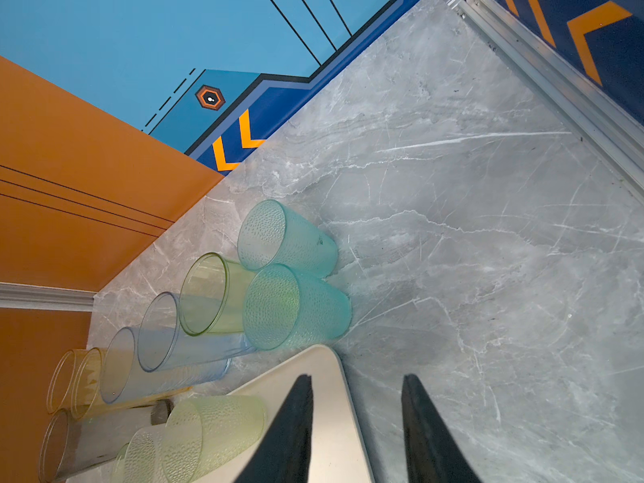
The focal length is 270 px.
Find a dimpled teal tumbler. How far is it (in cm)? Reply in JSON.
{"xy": [277, 235], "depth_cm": 29.5}
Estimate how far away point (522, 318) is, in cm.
25.9
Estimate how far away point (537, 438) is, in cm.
23.1
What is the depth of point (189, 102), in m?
0.491
